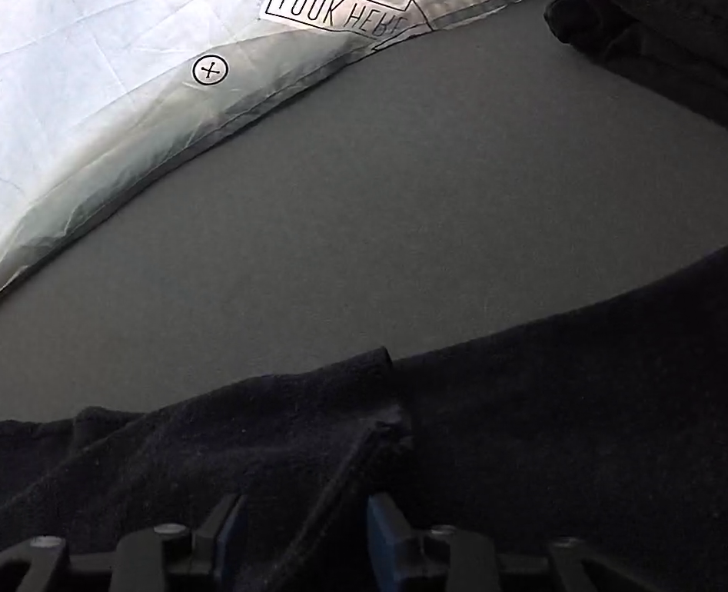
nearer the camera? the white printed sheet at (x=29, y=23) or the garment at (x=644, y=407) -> the garment
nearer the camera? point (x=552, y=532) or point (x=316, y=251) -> point (x=552, y=532)
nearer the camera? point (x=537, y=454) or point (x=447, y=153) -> point (x=537, y=454)
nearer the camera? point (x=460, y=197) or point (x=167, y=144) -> point (x=460, y=197)
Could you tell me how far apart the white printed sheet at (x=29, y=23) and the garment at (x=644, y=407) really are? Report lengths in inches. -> 18.0 in
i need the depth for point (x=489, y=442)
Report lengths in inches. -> 7.8 in
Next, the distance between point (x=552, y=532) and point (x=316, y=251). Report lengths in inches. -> 7.9 in
